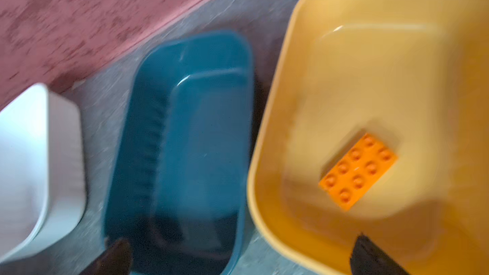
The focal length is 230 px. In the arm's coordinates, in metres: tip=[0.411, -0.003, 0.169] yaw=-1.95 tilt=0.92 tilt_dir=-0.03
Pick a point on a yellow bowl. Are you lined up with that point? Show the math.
Yellow bowl: pixel (391, 48)
Going straight down, the gripper lands at: (290, 235)
Offset right in the picture ≈ 0.112 m
Offset up in the picture ≈ 0.166 m
Picture right, in the arm's axes = (cos(yaw), sin(yaw)) = (cos(-1.95), sin(-1.95)) = (-0.370, -0.929)
Picture up, in the arm's axes = (-sin(yaw), cos(yaw)) = (0.929, -0.370)
Move = offset right × picture right + offset up × picture up = 0.112 × (-0.370, -0.929) + 0.166 × (0.929, -0.370) = (0.113, -0.165) m
Target = tip + move = (0.411, -0.003) + (0.113, -0.165) = (0.524, -0.168) m
Distance to move = √(0.113² + (-0.165)²) = 0.200 m
Lined up (within 0.02 m)? 0.200 ≥ 0.02, so no
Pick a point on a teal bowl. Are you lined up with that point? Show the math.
Teal bowl: pixel (198, 136)
Going straight down, the gripper lands at: (290, 235)
Offset right in the picture ≈ -0.120 m
Offset up in the picture ≈ 0.108 m
Picture right, in the arm's axes = (cos(yaw), sin(yaw)) = (cos(-1.95), sin(-1.95)) = (-0.370, -0.929)
Picture up, in the arm's axes = (-sin(yaw), cos(yaw)) = (0.929, -0.370)
Move = offset right × picture right + offset up × picture up = -0.120 × (-0.370, -0.929) + 0.108 × (0.929, -0.370) = (0.145, 0.072) m
Target = tip + move = (0.411, -0.003) + (0.145, 0.072) = (0.556, 0.069) m
Distance to move = √(0.145² + 0.072²) = 0.162 m
Lined up (within 0.02 m)? 0.162 ≥ 0.02, so no
